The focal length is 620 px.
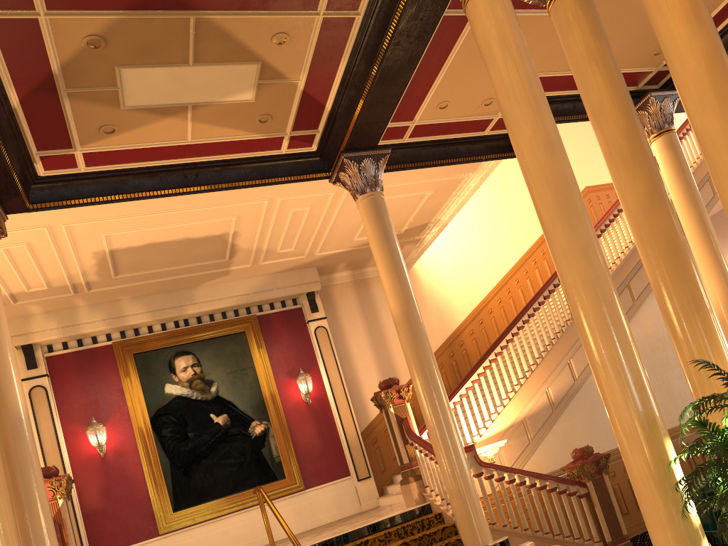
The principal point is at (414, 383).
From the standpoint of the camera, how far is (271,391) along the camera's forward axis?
454 inches

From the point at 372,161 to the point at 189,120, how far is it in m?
2.17

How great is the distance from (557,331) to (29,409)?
28.2ft

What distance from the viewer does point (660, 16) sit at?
425 cm

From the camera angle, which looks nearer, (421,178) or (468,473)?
(468,473)

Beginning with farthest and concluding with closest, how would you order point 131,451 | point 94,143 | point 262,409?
point 262,409, point 131,451, point 94,143

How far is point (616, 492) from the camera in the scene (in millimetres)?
9468

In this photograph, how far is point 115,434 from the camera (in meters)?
10.5

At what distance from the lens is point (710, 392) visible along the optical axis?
4.62m

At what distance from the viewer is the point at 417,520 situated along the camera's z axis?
25.2ft

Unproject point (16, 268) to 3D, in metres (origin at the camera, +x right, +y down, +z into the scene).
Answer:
(-5.48, -1.58, 8.52)

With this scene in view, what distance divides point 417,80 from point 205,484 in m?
7.36

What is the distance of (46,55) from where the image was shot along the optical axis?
5.11 metres

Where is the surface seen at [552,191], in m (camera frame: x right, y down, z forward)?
(0.99, -1.39, 4.49)

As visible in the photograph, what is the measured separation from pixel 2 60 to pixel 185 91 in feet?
4.98

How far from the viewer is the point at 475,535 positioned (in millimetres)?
7047

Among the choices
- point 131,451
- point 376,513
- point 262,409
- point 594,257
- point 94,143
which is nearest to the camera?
point 594,257

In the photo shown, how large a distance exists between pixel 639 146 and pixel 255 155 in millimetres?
4591

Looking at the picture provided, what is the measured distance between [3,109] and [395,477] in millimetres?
8541

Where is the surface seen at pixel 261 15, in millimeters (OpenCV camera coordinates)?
(-1364, -3205, 5386)

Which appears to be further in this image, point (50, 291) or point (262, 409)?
point (262, 409)

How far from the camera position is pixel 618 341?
4.32 metres

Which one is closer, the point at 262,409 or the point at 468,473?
the point at 468,473
